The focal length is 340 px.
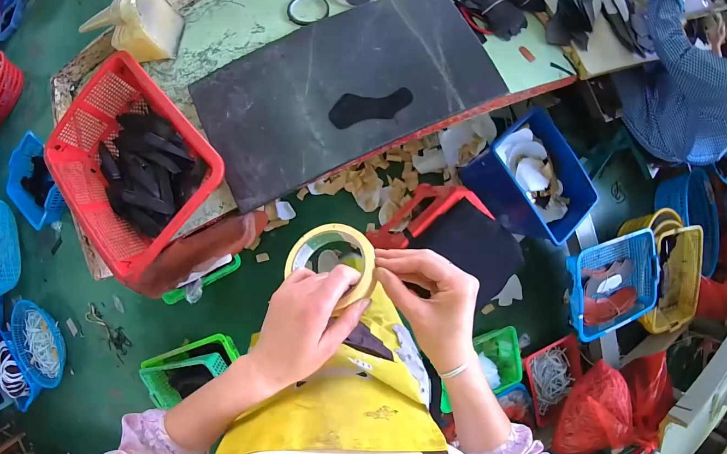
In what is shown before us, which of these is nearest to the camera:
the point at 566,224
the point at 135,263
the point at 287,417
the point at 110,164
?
the point at 287,417

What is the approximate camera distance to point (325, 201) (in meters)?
1.365

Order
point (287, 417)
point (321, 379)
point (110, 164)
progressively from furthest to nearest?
point (110, 164) → point (321, 379) → point (287, 417)

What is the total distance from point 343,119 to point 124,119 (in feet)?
1.623

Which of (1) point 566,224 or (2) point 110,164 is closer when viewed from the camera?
(2) point 110,164

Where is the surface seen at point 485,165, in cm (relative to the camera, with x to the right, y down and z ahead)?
(42.4, -21.3, 110.2)

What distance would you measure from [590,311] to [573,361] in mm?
389

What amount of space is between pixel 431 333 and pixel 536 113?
1.017 m

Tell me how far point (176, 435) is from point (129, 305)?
145.5 cm

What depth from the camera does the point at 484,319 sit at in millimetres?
1443

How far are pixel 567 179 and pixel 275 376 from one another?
116.9cm

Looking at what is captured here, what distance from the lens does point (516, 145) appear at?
1032 mm

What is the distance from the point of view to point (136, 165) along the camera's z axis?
543 mm

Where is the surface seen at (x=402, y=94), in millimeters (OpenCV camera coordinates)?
(77, -255, 607)

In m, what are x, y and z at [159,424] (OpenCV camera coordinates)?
(-0.202, 0.199, 0.248)

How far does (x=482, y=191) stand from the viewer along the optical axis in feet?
4.280

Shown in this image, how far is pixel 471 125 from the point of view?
4.465ft

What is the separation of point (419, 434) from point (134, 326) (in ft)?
5.346

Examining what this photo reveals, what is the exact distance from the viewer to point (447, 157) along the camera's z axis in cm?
138.4

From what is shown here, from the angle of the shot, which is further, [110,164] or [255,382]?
[110,164]

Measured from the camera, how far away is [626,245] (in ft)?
3.884

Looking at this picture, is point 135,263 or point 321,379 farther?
point 135,263

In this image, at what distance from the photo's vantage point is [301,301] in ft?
0.901
